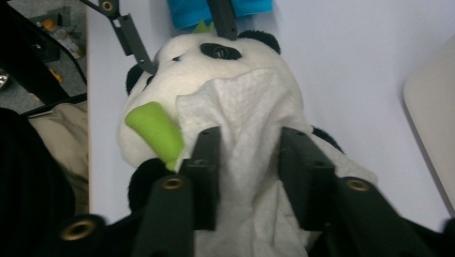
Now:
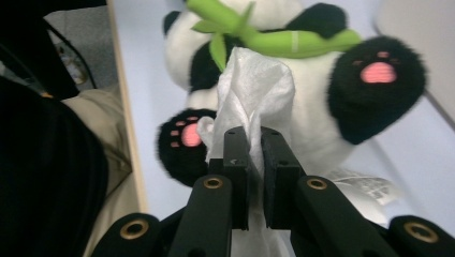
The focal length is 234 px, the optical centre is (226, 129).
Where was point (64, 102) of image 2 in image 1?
[32, 122]
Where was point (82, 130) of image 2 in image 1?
[45, 164]
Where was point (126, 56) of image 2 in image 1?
[91, 95]
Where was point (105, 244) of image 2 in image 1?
on the gripper
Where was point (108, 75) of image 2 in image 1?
hidden
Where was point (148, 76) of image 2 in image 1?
[113, 129]
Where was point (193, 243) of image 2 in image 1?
on the gripper
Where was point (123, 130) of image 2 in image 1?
hidden
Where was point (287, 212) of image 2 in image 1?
on the gripper
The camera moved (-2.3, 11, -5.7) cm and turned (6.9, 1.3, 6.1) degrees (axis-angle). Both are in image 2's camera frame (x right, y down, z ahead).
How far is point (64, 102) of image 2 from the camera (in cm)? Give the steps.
Same point in image 1: (32, 122)
Lens distortion: small
Corrected for the turn = (32, 122) rotated by (-6.9, -1.3, -6.1) degrees = (23, 172)
Disparity in y = 172 − 102 = 70 px
Pixels from centre = 172 − 129 = 43 px
Depth = (focal length × move down − pixels from centre × move ahead) ÷ disparity = (234 × 11 − 43 × (-5.7)) ÷ 70 = (2574 − (-245.1)) ÷ 70 = 2819.1 ÷ 70 = 40.3 cm
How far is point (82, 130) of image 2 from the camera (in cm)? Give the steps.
Same point in image 1: (45, 164)
Lens distortion: small
Corrected for the turn = (45, 164) rotated by (-6.9, -1.3, -6.1) degrees = (37, 215)
Disparity in y = 215 − 130 = 85 px
Pixels from centre = 215 − 129 = 86 px
Depth = (focal length × move down − pixels from centre × move ahead) ÷ disparity = (234 × 11 − 86 × (-5.7)) ÷ 85 = (2574 − (-490.2)) ÷ 85 = 3064.2 ÷ 85 = 36.0 cm
